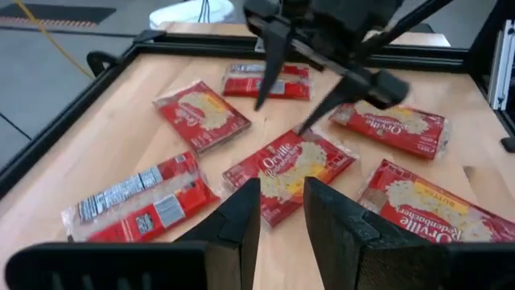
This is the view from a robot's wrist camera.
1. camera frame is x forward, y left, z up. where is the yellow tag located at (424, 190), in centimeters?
[32.7, -20.9, -5.4]
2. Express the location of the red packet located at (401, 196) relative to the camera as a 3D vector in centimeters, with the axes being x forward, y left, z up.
[32.1, -17.5, -6.1]
